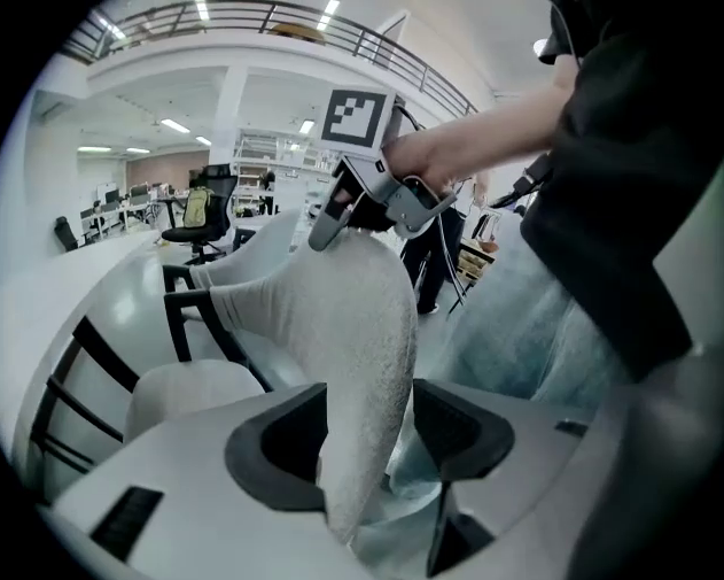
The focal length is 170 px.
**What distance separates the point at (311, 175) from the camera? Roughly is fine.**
212 centimeters

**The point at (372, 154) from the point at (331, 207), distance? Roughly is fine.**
8 centimeters

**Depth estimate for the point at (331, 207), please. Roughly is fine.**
19 centimeters

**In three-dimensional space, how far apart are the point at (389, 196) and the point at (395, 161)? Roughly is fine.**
4 centimeters

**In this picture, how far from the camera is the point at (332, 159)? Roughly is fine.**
213 centimeters

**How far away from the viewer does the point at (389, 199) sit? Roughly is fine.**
17 centimeters

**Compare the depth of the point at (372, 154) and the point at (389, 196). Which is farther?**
the point at (389, 196)

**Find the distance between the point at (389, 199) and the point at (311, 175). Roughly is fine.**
256 centimeters

